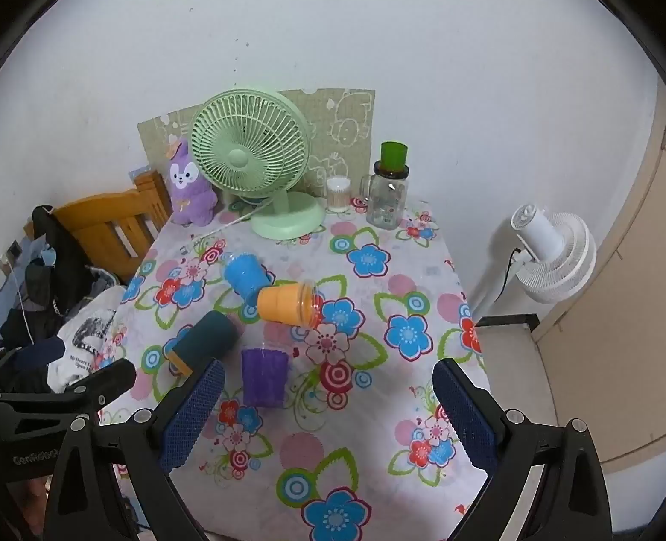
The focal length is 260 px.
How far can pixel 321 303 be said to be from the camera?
1.480ft

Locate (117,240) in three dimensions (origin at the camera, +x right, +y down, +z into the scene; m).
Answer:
(-0.802, -0.129, 0.732)

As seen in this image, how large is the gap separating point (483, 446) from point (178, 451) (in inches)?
4.01

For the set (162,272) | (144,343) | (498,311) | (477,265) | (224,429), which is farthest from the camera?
(498,311)

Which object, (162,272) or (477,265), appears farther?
(477,265)

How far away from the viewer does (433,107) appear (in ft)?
1.632

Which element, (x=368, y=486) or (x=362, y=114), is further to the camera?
(x=362, y=114)

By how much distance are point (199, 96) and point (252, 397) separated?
2.095ft

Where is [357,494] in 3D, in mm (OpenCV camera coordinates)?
(34, 283, 243)

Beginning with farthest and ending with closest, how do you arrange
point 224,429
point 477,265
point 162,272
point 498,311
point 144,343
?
point 498,311 > point 477,265 > point 162,272 > point 144,343 > point 224,429

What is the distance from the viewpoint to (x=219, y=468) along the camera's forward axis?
259 millimetres

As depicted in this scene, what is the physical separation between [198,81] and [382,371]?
0.711m

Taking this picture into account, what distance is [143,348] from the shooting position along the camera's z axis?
378 mm

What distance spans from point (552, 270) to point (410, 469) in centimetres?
62.2

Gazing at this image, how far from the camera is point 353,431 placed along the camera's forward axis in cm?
30.5

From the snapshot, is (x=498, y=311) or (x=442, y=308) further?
(x=498, y=311)

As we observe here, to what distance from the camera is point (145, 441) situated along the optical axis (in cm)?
5.0

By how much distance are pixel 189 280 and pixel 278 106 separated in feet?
1.240

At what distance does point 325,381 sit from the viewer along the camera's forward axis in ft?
1.168

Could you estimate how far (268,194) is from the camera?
18.99 inches

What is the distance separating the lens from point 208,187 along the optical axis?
576 mm

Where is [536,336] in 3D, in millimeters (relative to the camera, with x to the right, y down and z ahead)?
(1147, 347, 1119)

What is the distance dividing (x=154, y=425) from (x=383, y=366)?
1.157 feet
